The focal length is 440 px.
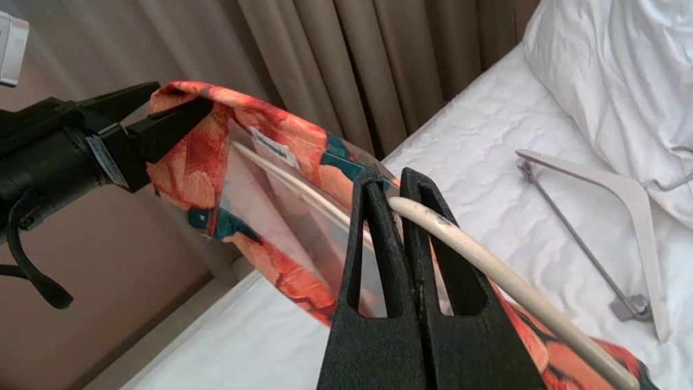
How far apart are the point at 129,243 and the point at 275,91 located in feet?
2.43

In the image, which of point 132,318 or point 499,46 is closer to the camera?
point 132,318

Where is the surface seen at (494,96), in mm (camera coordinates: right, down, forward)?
(383, -255, 1121)

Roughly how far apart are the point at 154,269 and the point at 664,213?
1577mm

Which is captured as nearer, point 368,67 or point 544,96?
point 544,96

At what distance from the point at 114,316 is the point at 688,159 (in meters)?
1.75

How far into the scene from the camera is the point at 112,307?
1594 millimetres

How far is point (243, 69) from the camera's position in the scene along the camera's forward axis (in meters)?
1.50

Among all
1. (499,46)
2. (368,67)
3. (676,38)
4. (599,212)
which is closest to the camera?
(676,38)

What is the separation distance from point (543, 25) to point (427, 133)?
0.39 meters

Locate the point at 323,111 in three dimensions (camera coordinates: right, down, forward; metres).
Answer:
(-0.080, -0.294, 1.557)

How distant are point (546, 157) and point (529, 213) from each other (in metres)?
0.14

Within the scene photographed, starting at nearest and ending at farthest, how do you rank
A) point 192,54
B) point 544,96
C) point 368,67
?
1. point 544,96
2. point 192,54
3. point 368,67

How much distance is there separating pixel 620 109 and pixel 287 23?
0.95 metres

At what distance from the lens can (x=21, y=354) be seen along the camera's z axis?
145.3cm

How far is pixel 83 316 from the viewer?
5.034 feet

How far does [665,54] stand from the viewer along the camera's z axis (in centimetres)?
70.6

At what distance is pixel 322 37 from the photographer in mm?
1464

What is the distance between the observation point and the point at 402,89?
1798mm

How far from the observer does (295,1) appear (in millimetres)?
1416

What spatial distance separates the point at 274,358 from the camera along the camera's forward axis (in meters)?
0.77

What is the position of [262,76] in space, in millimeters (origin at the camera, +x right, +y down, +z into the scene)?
(-295, -415, 1555)

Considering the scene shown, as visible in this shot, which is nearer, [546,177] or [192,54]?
[546,177]
